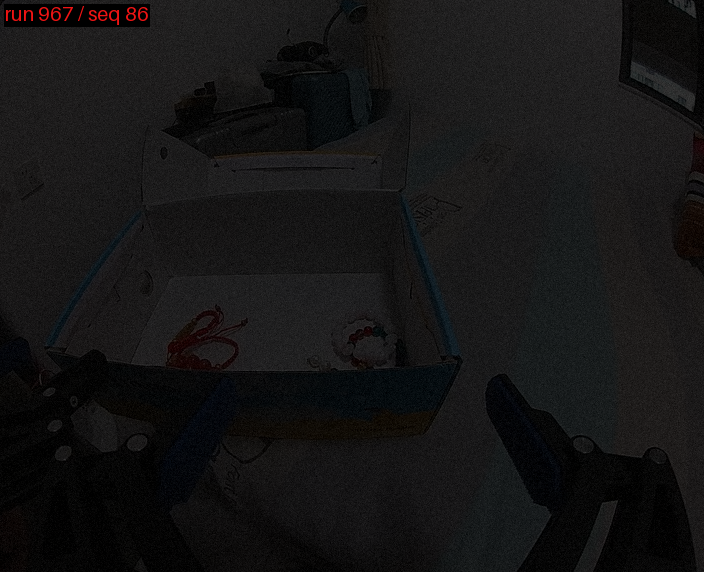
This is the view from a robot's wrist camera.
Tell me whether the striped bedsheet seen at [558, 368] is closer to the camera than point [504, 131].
Yes.
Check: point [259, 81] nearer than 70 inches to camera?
Yes.
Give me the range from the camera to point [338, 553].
Along the camera's viewing axis, point [338, 553] is 7.0 inches out.
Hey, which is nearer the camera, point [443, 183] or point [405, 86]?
In the depth comparison of point [443, 183] and point [405, 86], the closer one is point [443, 183].
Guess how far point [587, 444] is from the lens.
The range from the camera to point [587, 444] is 2.3 inches.
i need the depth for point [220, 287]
The depth of point [220, 287] is 15.4 inches.
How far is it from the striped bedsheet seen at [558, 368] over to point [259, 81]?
The striped bedsheet seen at [558, 368] and point [259, 81] are 40.9 inches apart.
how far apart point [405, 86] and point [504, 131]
Straight-line distance, point [405, 86] to point [504, 131]: 18.8 inches.
